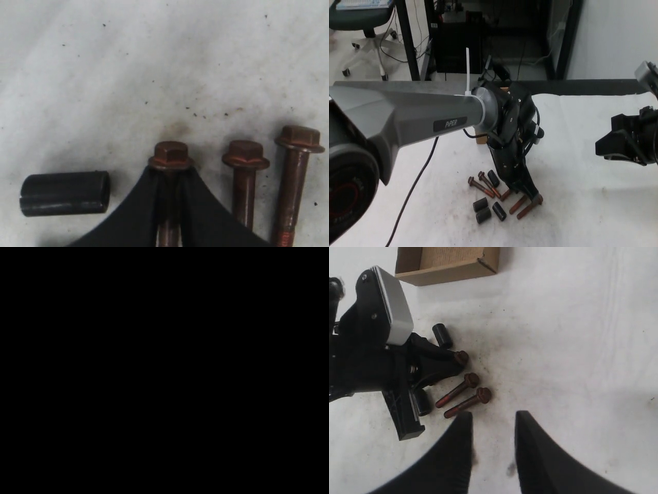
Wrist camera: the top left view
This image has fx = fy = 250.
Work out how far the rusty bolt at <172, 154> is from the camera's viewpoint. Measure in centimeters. 10.5
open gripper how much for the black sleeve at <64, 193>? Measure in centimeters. 1.7
